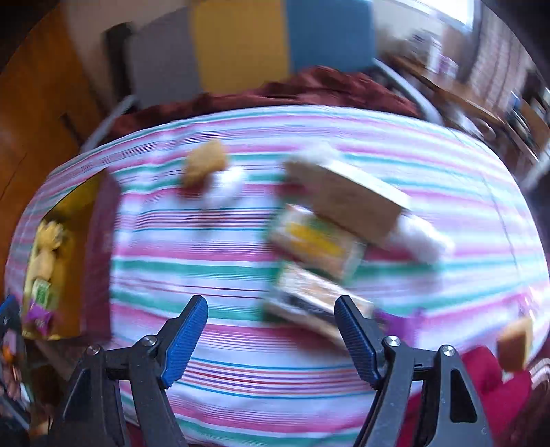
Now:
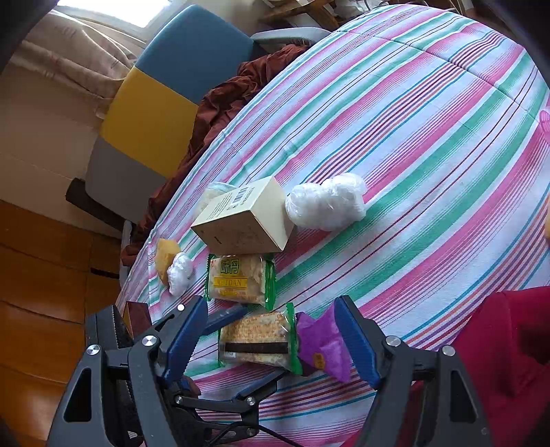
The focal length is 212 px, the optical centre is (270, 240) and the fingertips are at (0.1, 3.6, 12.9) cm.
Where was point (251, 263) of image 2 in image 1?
[347, 239]
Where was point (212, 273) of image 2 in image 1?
[289, 217]
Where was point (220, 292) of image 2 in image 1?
[292, 241]
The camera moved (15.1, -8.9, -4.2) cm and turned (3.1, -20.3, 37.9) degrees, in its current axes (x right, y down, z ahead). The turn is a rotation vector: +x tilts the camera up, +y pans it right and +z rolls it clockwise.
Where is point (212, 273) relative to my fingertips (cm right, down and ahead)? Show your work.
In image 1: (289, 217)
Lens distortion: small
Corrected for the turn = (289, 217) rotated by (-3.1, 20.3, -37.9) degrees = (348, 194)
Disparity in x = 348 - 212 = 136 px
Pixels from centre = 348 - 270 = 78 px
Depth = (focal length * move right - pixels from centre * move ahead) / disparity = (212 * 15.1 - 78 * (-4.2)) / 136 = (3201.2 - (-327.6)) / 136 = 3528.8 / 136 = 25.9 cm
Right of the camera ~ -7.4 cm
Down from the camera ~ 4.3 cm
Offset = (right, down, depth) - fingertips = (-7.4, 4.3, 25.9) - (0.1, 3.6, 12.9) = (-7.5, 0.7, 13.0) cm
Between the fingers? no
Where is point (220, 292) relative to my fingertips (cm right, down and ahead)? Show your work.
In image 1: (292, 241)
Lens distortion: small
Corrected for the turn = (292, 241) rotated by (-3.1, 20.3, -37.9) degrees = (368, 211)
Disparity in x = 368 - 220 = 148 px
Pixels from centre = 368 - 270 = 98 px
Depth = (focal length * move right - pixels from centre * move ahead) / disparity = (212 * 15.1 - 98 * (-4.2)) / 148 = (3201.2 - (-411.6)) / 148 = 3612.8 / 148 = 24.4 cm
Right of the camera ~ -6.1 cm
Down from the camera ~ 6.3 cm
Offset = (right, down, depth) - fingertips = (-6.1, 6.3, 24.4) - (0.1, 3.6, 12.9) = (-6.2, 2.7, 11.5) cm
Between the fingers? no
